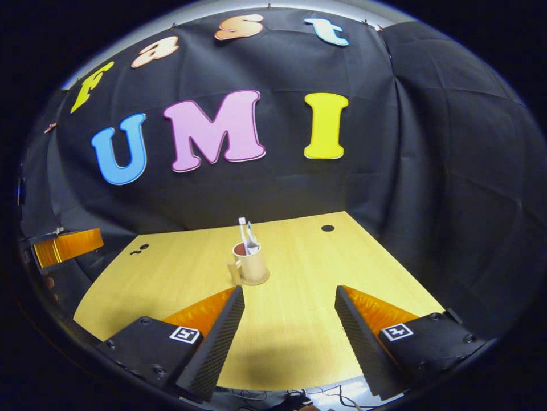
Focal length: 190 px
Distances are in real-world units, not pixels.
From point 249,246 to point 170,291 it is 30.9 cm.
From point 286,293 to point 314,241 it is 27.2 cm.
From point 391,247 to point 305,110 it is 77.5 cm.
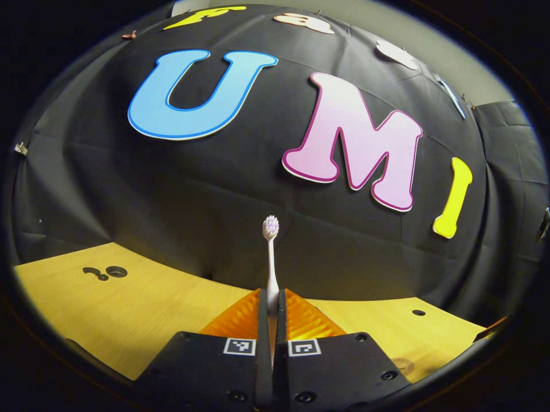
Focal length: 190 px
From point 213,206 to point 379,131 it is 41.9 cm.
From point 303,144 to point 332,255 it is 28.2 cm.
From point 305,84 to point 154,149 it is 36.0 cm.
